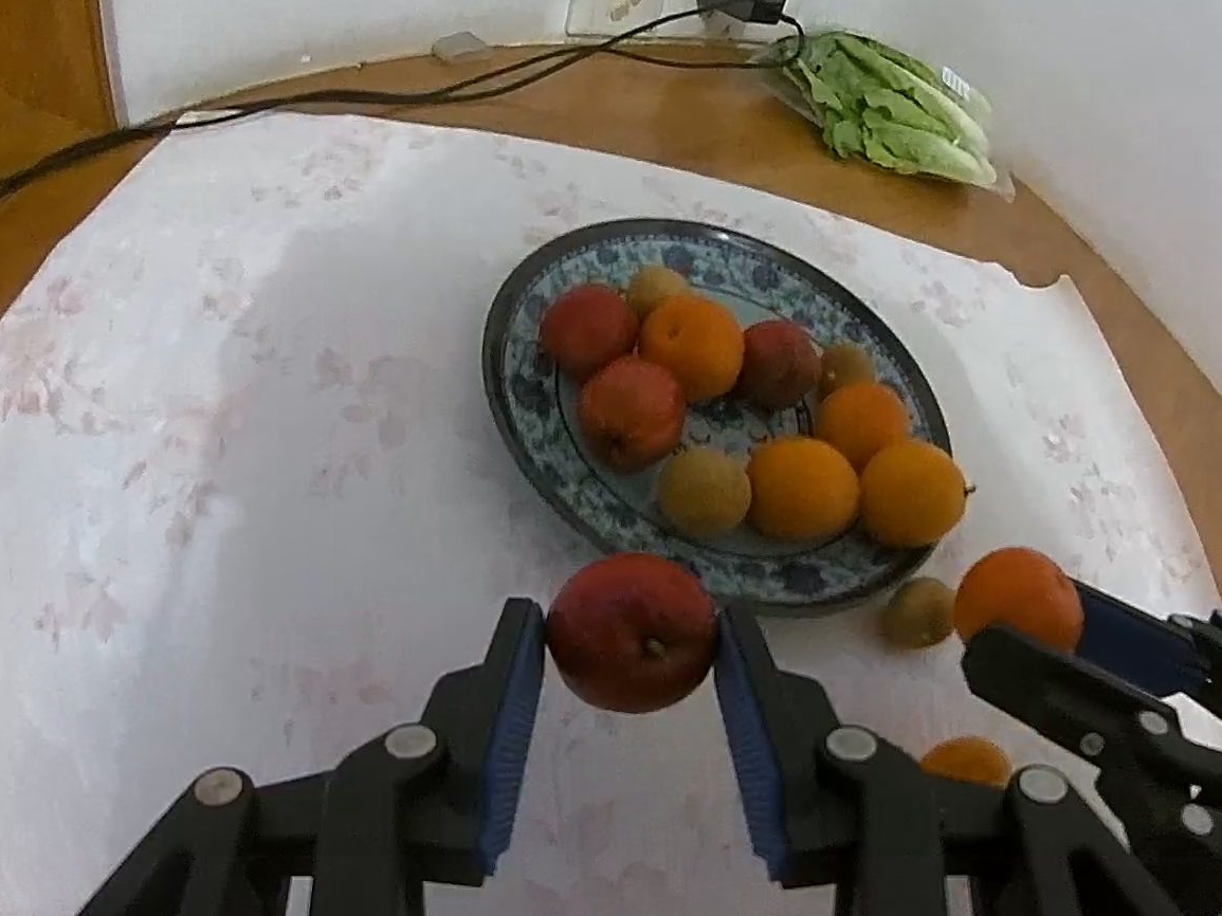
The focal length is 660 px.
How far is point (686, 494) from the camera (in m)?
0.179
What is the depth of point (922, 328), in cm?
30.8
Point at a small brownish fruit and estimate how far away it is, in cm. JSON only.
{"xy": [918, 609], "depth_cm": 18.5}
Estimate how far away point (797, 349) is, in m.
0.215
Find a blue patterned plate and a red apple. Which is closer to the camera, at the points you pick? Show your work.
Blue patterned plate: at (510, 377), depth ≈ 20.3 cm
Red apple: at (631, 630), depth ≈ 10.8 cm
Depths: 10.8 < 20.3
Closer to the camera: red apple
